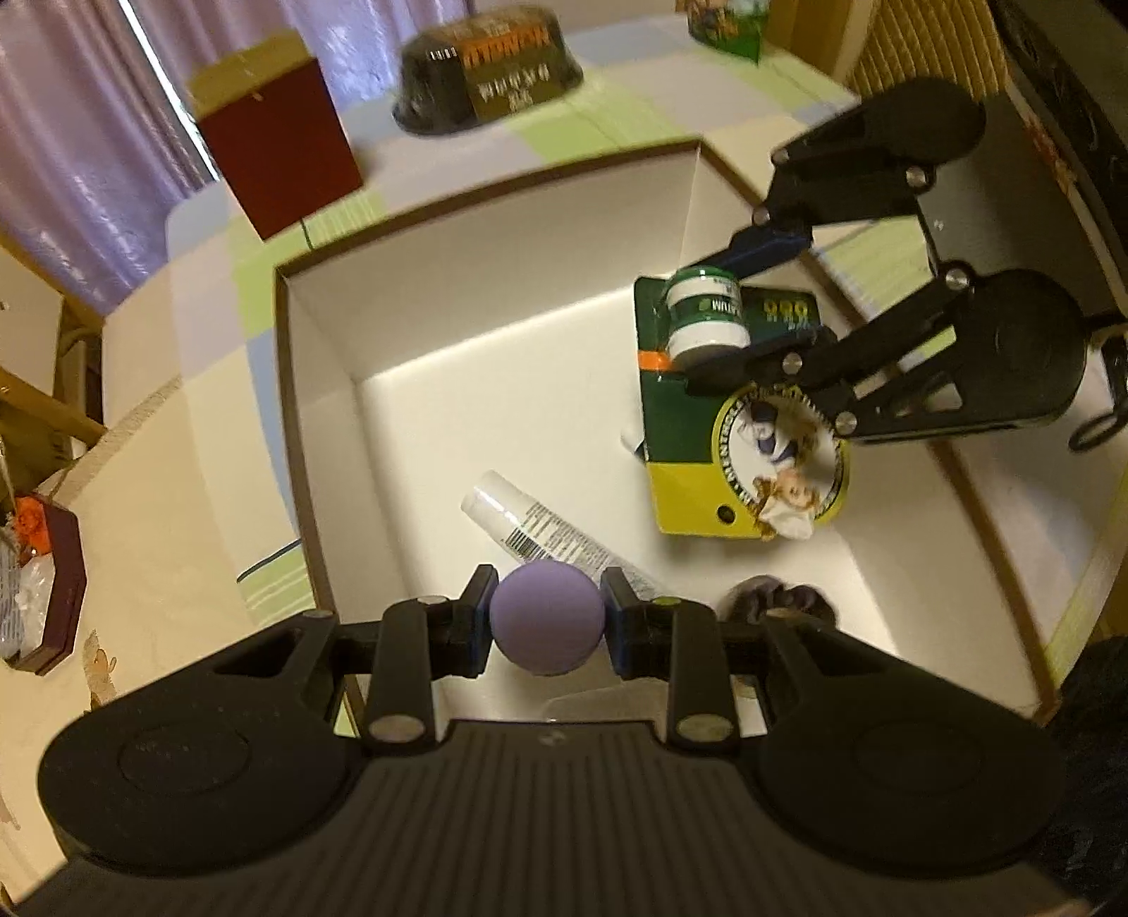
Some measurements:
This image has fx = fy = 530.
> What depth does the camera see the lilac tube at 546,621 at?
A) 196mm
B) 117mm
B) 117mm
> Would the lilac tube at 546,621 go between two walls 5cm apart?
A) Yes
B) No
A) Yes
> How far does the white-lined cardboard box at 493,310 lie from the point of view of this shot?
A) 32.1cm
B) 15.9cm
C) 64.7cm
A) 32.1cm
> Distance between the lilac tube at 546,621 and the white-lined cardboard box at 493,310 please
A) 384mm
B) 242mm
B) 242mm
